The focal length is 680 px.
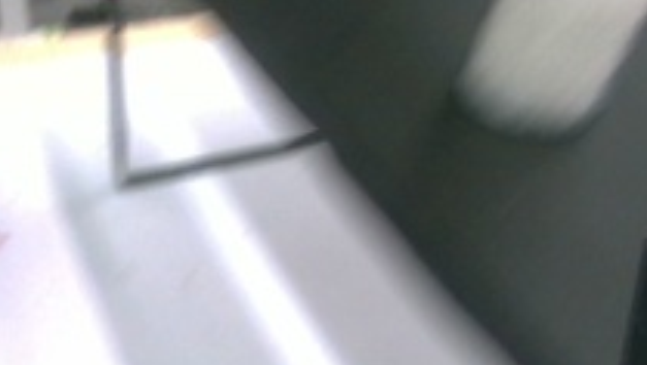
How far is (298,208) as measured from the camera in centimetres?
45.2

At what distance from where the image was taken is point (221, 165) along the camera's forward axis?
47.3 cm

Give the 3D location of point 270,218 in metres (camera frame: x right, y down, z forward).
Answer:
(-0.035, 0.024, 0.439)

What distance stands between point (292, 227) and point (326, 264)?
37 millimetres

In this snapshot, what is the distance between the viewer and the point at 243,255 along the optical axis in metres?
0.41

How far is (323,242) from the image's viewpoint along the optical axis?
1.408 feet

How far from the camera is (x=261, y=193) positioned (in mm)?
457

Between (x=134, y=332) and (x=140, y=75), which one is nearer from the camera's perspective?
(x=134, y=332)

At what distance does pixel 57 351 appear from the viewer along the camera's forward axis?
329mm

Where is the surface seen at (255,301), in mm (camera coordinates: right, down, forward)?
(-39, 68, 380)

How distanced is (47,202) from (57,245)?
4.1 centimetres

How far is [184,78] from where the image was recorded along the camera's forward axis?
0.56m

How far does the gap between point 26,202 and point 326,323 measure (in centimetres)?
20.4

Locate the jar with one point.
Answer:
(555, 20)

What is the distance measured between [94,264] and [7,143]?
0.14 meters

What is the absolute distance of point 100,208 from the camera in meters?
0.42
